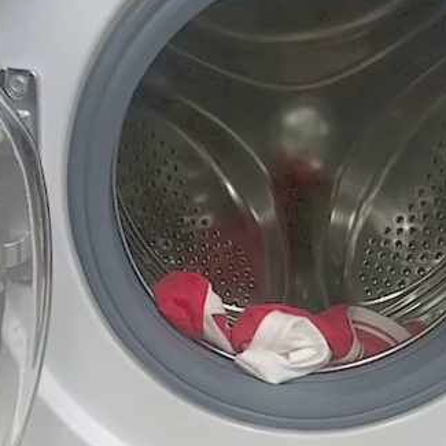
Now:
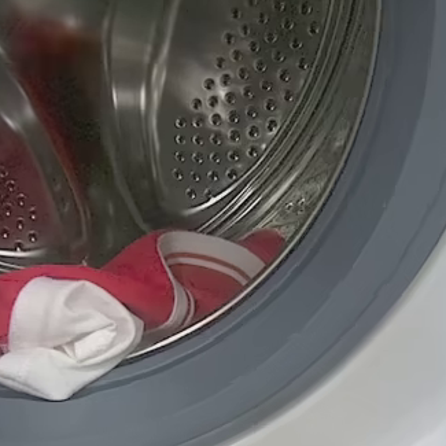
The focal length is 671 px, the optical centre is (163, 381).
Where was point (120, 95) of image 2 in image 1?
[336, 216]
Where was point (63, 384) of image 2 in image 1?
[278, 375]
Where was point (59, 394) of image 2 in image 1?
[273, 380]
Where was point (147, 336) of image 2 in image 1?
[332, 361]
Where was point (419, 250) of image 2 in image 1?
out of view
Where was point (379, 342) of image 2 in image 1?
out of view
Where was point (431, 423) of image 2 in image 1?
out of view
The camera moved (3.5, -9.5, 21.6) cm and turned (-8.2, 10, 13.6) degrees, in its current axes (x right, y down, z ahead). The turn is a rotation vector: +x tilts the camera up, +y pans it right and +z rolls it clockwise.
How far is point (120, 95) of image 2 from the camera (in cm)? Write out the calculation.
In image 1: (336, 216)
Lens distortion: small
With the camera's turn undone = (336, 216) rotated by (8.2, -10, -13.6) degrees = (166, 92)
Parallax in x = 166 - 120 = 46 px
Pixels from centre = 166 - 163 = 3 px
Depth = (focal length * move right - pixels from centre * move ahead) / parallax = (671 * 3.5 - 3 * 21.6) / 46 = (2348.5 - 64.8) / 46 = 2283.7 / 46 = 49.6 cm
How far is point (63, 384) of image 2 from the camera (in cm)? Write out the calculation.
In image 1: (278, 375)
Lens distortion: small
With the camera's turn undone = (278, 375) rotated by (8.2, -10, -13.6) degrees = (145, 266)
Parallax in y = 266 - 384 = -118 px
Pixels from centre = 266 - 381 = -115 px
Depth = (focal length * move down - pixels from centre * move ahead) / parallax = (671 * (-9.5) - (-115) * 21.6) / (-118) = (-6374.5 - (-2484)) / (-118) = -3890.5 / (-118) = 33.0 cm
